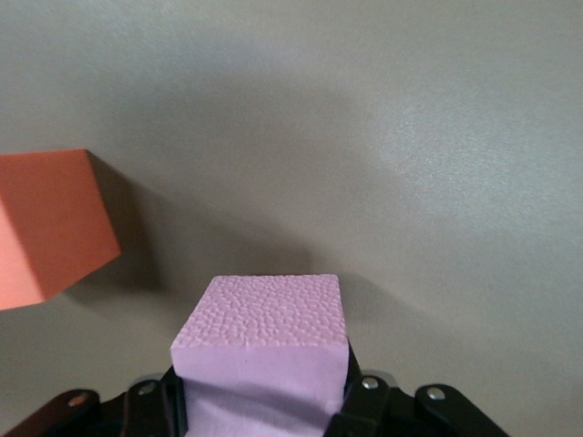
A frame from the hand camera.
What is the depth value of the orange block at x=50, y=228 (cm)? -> 15.8 cm.
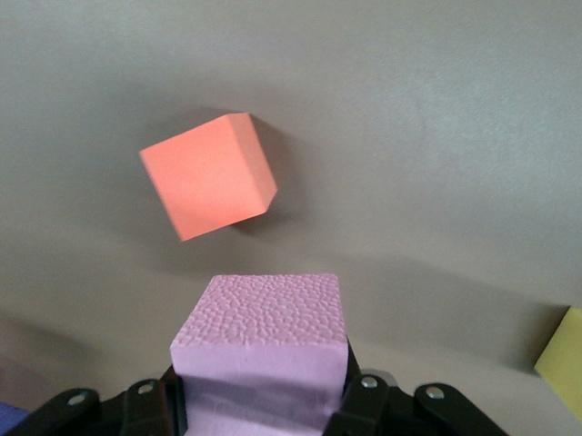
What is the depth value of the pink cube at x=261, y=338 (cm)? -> 12.1 cm.
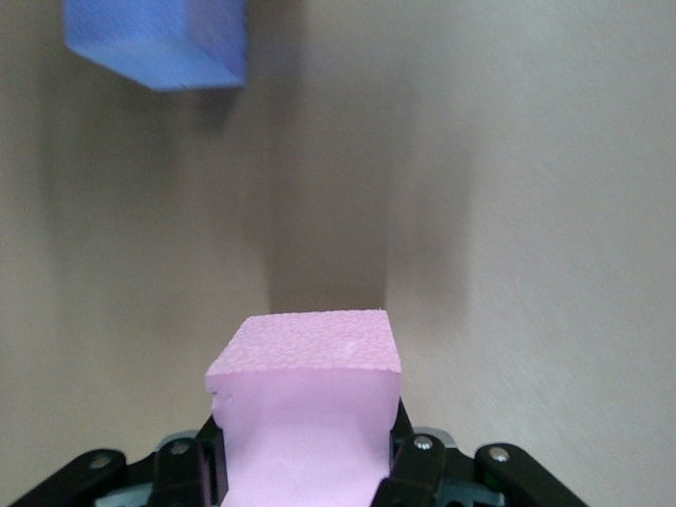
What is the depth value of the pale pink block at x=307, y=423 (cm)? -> 12.9 cm.
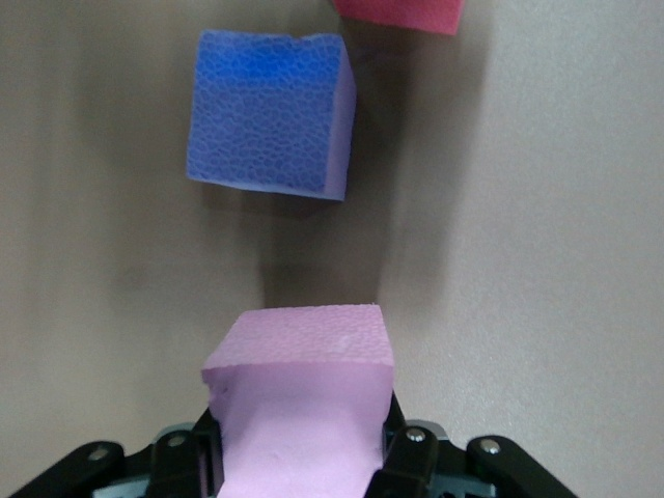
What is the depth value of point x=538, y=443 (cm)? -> 20.0 cm.
